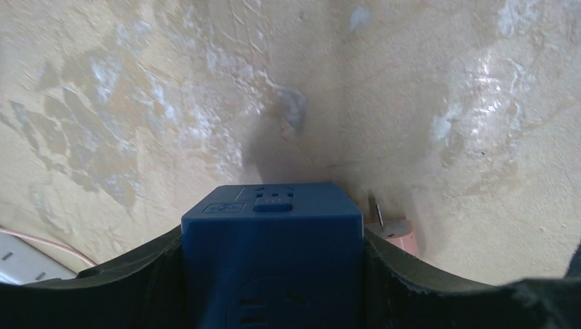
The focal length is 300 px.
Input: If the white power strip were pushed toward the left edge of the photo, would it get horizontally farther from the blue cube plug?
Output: yes
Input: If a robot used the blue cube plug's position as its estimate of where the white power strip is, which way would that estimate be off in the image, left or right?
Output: right
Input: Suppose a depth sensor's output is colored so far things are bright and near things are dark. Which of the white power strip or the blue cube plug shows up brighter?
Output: the white power strip
